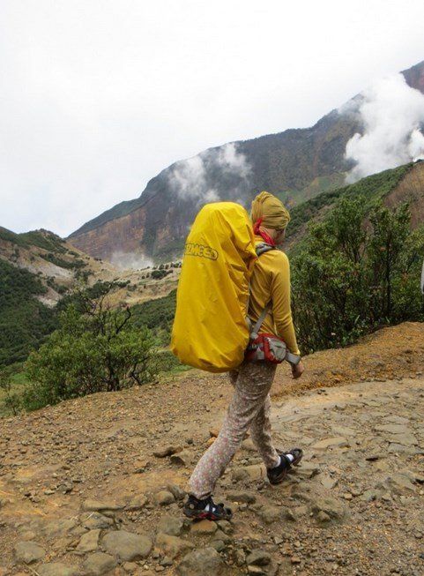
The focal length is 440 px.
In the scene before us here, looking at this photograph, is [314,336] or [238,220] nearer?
[238,220]

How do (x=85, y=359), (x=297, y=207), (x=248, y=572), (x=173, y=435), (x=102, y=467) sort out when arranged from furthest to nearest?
(x=297, y=207), (x=85, y=359), (x=173, y=435), (x=102, y=467), (x=248, y=572)

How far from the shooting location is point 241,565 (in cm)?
292

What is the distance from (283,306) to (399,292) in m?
8.86

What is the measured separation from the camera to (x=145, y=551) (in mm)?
3025

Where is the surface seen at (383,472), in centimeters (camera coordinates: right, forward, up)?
(159, 407, -172)

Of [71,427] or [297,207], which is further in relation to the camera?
[297,207]

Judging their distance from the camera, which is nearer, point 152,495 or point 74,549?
point 74,549

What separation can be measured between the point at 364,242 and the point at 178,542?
33.1 ft

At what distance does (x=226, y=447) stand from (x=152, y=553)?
856 mm

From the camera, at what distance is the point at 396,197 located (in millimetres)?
55562

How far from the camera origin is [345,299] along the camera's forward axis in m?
10.8

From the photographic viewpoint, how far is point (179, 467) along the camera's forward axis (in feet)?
14.9

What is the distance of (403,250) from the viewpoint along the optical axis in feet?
36.6

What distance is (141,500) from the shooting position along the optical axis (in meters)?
3.73

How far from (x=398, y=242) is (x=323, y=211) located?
5854 cm

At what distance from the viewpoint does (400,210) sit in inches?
424

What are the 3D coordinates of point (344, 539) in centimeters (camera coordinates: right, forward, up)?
(96, 316, -182)

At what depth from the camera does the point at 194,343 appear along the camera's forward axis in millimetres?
2938

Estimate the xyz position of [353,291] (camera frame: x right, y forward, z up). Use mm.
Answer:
(3429, 10609, -86)

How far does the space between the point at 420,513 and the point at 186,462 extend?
2245mm

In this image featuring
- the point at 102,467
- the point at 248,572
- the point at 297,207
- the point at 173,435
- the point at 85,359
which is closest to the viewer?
the point at 248,572

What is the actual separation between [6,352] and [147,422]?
2502 inches
